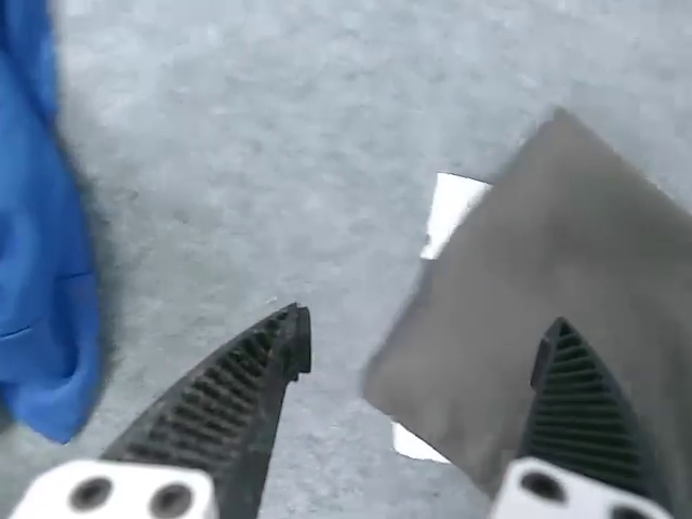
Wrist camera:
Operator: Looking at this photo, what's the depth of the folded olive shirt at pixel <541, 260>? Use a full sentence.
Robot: The folded olive shirt at pixel <541, 260> lies at roughly 233 millimetres from the camera.
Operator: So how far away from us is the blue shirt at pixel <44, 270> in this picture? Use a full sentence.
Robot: In this image, the depth of the blue shirt at pixel <44, 270> is roughly 226 millimetres.
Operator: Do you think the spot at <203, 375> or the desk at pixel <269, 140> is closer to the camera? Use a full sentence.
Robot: Of the spot at <203, 375> and the desk at pixel <269, 140>, nearest the camera position is the spot at <203, 375>.
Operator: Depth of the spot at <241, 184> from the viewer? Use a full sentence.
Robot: Seen from the camera, the spot at <241, 184> lies at a depth of 257 millimetres.
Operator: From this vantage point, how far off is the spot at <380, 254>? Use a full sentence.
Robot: The spot at <380, 254> has a depth from the camera of 262 millimetres.
